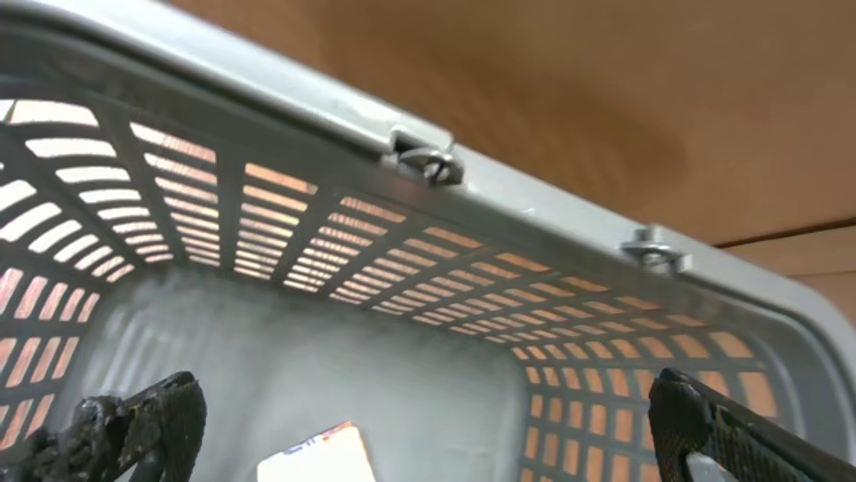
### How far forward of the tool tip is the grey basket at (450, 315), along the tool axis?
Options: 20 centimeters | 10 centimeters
20 centimeters

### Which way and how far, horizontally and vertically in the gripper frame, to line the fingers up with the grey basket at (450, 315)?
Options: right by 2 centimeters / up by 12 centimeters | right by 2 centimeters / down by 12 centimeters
right by 2 centimeters / down by 12 centimeters

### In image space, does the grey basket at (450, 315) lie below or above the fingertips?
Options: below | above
above

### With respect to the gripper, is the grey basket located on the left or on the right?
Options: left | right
right

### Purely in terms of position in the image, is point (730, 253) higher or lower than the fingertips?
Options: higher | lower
higher

